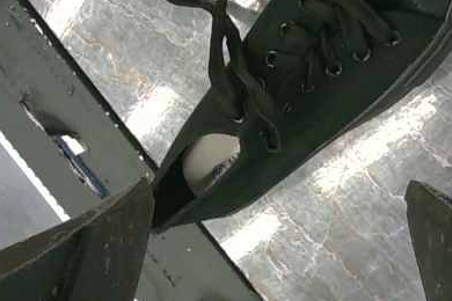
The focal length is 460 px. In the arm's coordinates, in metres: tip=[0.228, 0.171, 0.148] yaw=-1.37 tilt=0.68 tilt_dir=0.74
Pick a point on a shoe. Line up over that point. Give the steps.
Shoe: pixel (377, 2)
Where the gripper would land: (357, 116)
Gap right in the image ≈ 0.011 m
Gap up in the image ≈ 0.059 m
Image right, in the arm's axes = (cos(yaw), sin(yaw)) = (cos(-1.37), sin(-1.37)) = (0.199, -0.980)
Image up, in the arm's axes = (-sin(yaw), cos(yaw)) = (0.980, 0.199)
Move = gap right × image right + gap up × image up = 0.011 × (0.199, -0.980) + 0.059 × (0.980, 0.199) = (0.060, 0.001) m
Target = tip + move = (0.228, 0.171) + (0.060, 0.001) = (0.288, 0.172) m
Distance to move = √(0.060² + 0.001²) = 0.060 m
Lined up already (within 0.02 m)? 0.060 ≥ 0.02, so no
